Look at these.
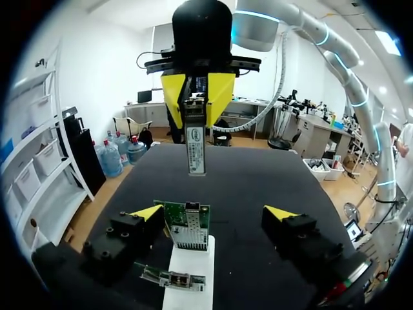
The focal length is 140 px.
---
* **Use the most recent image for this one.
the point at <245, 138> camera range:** 275.3 cm
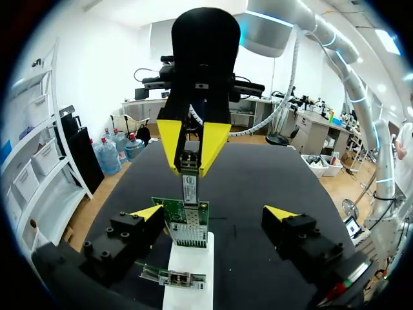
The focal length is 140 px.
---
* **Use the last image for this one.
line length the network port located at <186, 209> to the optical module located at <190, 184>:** 4.0 cm
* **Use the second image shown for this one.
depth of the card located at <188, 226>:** 16.3 cm
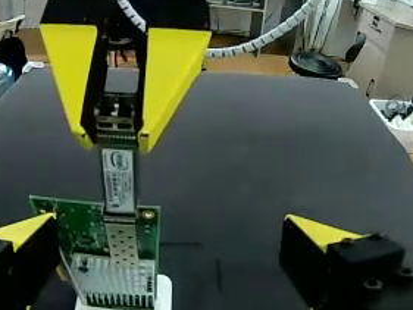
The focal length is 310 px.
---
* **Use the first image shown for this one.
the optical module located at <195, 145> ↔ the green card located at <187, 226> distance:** 11.3 cm
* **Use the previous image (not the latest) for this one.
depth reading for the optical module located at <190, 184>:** 12.2 cm
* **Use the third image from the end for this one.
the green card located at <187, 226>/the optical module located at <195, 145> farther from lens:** the green card
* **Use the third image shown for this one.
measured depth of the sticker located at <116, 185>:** 12.9 cm
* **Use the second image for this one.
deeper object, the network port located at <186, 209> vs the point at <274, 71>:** the point at <274, 71>
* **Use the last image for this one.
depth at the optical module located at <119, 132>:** 11.3 cm
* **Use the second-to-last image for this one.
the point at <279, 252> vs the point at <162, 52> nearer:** the point at <279, 252>
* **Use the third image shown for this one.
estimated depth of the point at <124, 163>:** 12.1 cm
